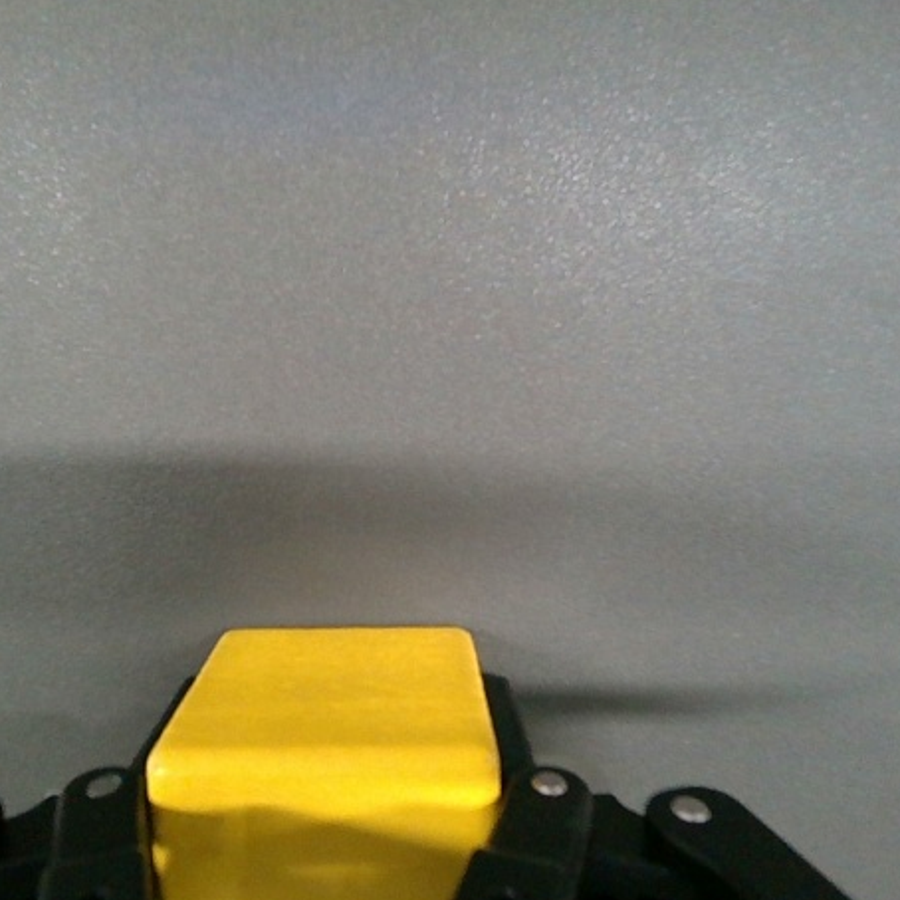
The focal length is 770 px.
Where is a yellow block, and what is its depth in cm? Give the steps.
Pixel: (324, 786)
Opposite edges: (147, 779), (498, 779)
Size in the image = 498 - 147 = 351 px
Real size: about 4.9 cm
Depth = focal length * real size / size in the image = 770 * 4.9 / 351 = 10.7 cm
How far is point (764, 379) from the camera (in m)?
0.147
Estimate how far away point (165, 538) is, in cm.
15.1
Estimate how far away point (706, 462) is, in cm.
14.9
